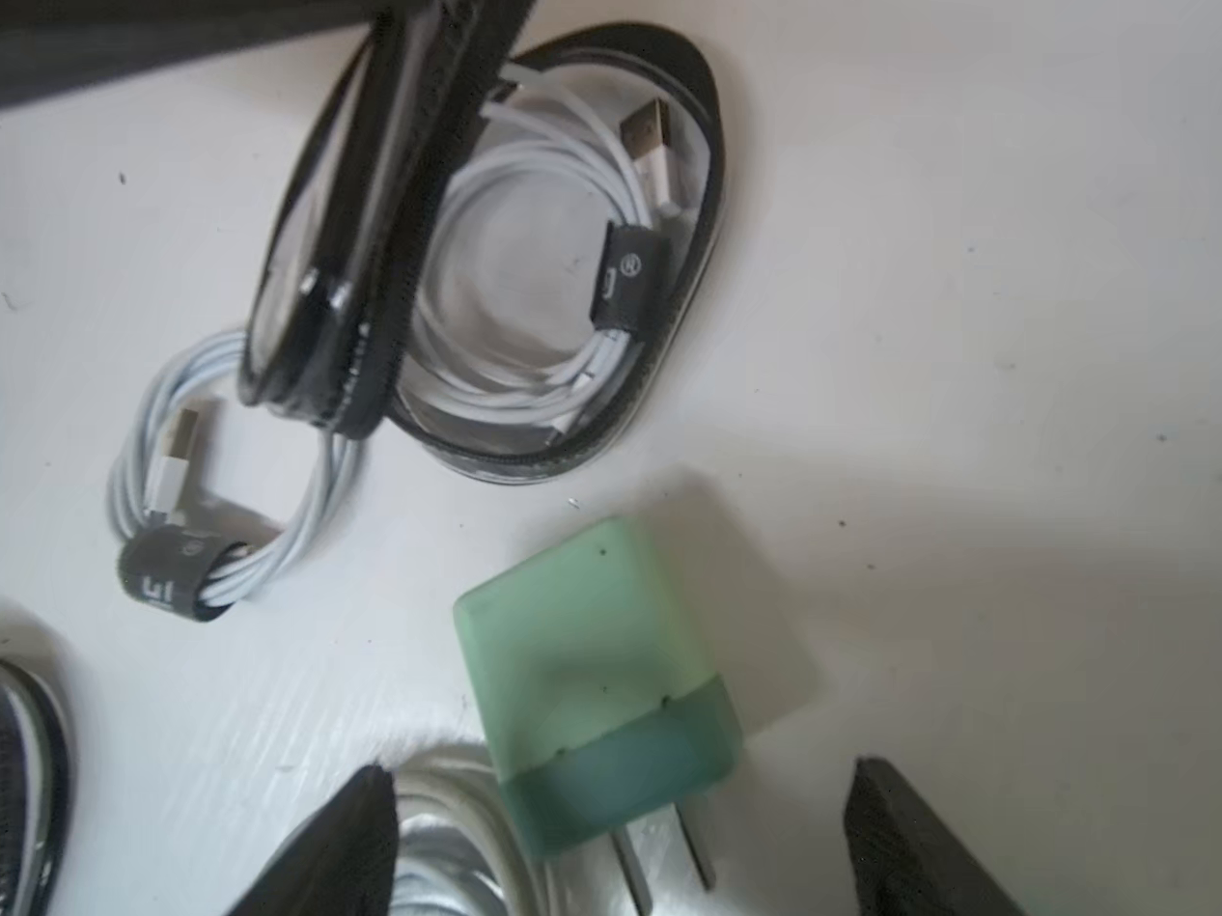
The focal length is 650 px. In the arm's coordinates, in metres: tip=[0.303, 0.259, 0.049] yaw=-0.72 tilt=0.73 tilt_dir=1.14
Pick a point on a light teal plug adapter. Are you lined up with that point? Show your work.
Light teal plug adapter: pixel (601, 694)
Spot straight below the gripper: (631, 780)
Gap right in the picture ≈ -0.006 m
Gap up in the picture ≈ 0.012 m
Picture right, in the arm's axes = (cos(yaw), sin(yaw)) = (cos(-0.72), sin(-0.72)) = (0.752, -0.659)
Picture up, in the arm's axes = (-sin(yaw), cos(yaw)) = (0.659, 0.752)
Move = gap right × picture right + gap up × picture up = -0.006 × (0.752, -0.659) + 0.012 × (0.659, 0.752) = (0.003, 0.013) m
New position = tip + move = (0.303, 0.259) + (0.003, 0.013) = (0.306, 0.272) m
Length of the move = √(0.003² + 0.013²) = 0.013 m
Lined up (within 0.02 m)? 0.013 < 0.02, so yes
